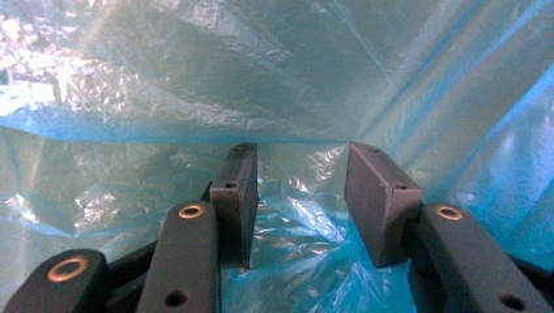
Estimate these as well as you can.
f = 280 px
Measured from the camera, pixel (357, 170) is 9.9 cm away.
The camera is separated from pixel (366, 180) by 9.1 cm.
From the lens, pixel (216, 144) is about 14.4 cm away.
The depth of pixel (218, 150) is 14.5 cm.
From where the picture was taken, pixel (156, 114) is about 13.1 cm away.
The image puts pixel (437, 154) at a depth of 14.3 cm.
From where the picture was taken, pixel (85, 163) is about 14.2 cm away.
